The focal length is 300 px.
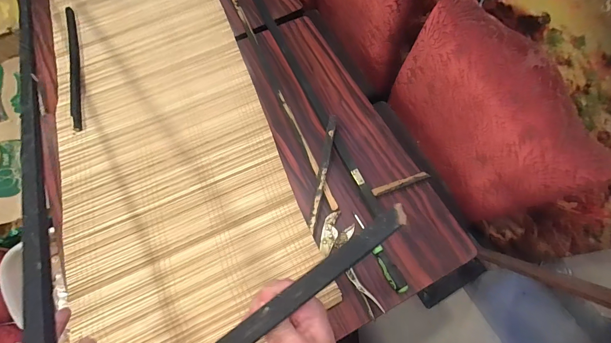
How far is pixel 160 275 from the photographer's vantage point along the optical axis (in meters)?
0.63

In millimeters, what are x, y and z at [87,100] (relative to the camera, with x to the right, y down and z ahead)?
(-602, -197, 821)

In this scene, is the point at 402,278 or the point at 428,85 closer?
the point at 402,278

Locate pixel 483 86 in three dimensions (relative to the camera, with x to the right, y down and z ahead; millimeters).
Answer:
(380, -182, 635)

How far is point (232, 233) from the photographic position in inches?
26.10

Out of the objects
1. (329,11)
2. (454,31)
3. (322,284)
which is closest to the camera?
(322,284)

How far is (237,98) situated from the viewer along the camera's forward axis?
804 millimetres

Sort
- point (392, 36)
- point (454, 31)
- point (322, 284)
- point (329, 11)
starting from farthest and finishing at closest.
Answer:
point (329, 11) > point (392, 36) > point (454, 31) > point (322, 284)

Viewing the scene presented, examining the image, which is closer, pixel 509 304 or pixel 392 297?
pixel 392 297

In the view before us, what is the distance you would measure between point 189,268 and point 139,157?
12.53 inches

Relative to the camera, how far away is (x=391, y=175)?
0.71 meters

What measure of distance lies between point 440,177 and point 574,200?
321mm

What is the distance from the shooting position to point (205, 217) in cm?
67.6

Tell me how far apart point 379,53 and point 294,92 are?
12.21 inches

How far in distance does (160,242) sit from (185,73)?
48.4 centimetres

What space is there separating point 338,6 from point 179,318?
1.02m

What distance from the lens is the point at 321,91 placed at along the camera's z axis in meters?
0.83

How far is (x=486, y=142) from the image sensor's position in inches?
26.83

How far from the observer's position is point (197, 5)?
974 millimetres

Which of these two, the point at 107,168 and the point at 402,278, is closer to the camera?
the point at 402,278

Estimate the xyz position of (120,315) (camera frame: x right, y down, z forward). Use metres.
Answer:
(-0.369, 0.288, 0.594)

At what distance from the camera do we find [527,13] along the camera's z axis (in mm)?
641

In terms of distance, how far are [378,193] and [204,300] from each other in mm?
436
